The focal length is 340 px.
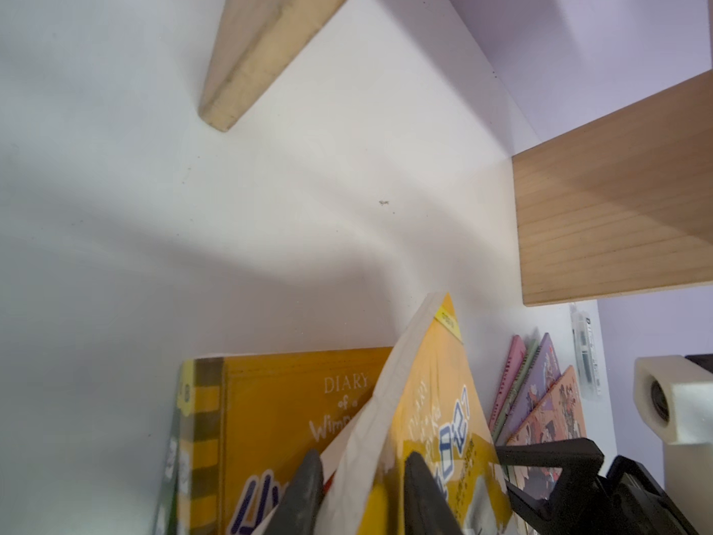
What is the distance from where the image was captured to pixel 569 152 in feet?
1.396

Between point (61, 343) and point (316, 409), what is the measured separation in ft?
0.313

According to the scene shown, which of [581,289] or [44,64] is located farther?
[581,289]

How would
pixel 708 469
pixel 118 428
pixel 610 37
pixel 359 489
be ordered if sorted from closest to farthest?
1. pixel 359 489
2. pixel 118 428
3. pixel 708 469
4. pixel 610 37

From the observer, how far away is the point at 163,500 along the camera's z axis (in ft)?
0.417

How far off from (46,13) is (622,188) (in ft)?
1.553

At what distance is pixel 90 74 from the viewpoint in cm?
14.1

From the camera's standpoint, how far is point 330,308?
0.203 metres

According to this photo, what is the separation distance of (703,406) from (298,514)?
187 mm

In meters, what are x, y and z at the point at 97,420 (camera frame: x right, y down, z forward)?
(-0.092, 0.051, 0.122)

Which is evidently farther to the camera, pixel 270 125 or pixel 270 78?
pixel 270 125

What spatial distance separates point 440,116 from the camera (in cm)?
35.8

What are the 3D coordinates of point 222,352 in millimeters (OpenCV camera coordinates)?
(-61, 36, 155)

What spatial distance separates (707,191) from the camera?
315 mm

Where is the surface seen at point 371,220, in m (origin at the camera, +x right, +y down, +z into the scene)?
(0.011, -0.031, 0.245)

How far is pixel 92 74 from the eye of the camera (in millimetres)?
142

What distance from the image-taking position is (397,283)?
251 millimetres

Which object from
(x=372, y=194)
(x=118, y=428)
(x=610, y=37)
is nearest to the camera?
(x=118, y=428)

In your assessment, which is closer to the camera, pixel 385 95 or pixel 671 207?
pixel 385 95

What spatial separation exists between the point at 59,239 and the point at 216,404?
0.079 metres

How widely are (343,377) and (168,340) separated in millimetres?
77

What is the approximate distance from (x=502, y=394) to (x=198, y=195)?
0.311 meters

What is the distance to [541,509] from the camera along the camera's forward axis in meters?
0.227
